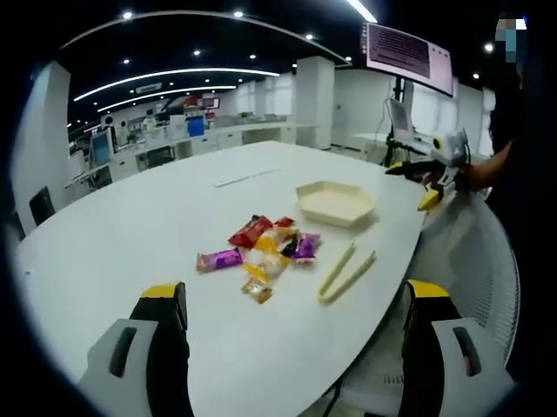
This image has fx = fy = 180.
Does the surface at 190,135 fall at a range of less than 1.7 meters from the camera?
no
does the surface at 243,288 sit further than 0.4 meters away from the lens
no
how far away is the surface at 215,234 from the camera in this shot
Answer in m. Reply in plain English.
The depth of the surface at 215,234 is 0.36 meters.
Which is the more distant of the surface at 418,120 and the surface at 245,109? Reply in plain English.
Between the surface at 418,120 and the surface at 245,109, the one lying at greater depth is the surface at 245,109.
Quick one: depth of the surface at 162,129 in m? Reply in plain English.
From the look of it, the surface at 162,129 is 1.72 meters from the camera.
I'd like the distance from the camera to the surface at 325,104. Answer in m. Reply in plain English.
Along the camera's viewing axis, the surface at 325,104 is 4.04 meters out.
